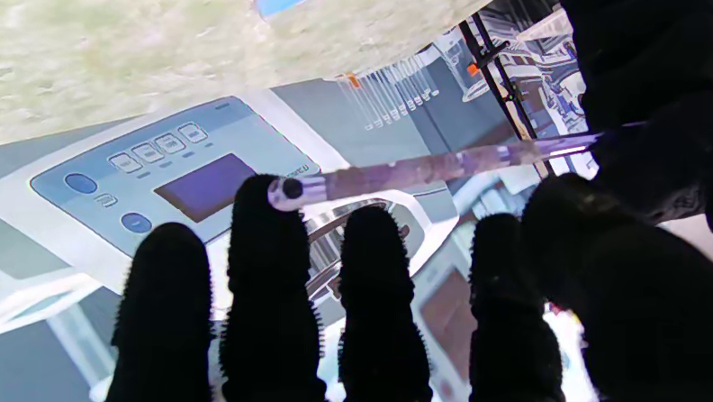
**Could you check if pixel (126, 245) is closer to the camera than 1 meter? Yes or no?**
Yes.

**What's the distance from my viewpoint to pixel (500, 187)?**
1.212 meters.

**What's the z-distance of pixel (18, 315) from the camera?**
0.480 meters.

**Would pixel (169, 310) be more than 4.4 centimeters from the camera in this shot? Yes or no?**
Yes.

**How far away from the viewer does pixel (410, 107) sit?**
1.084 meters.

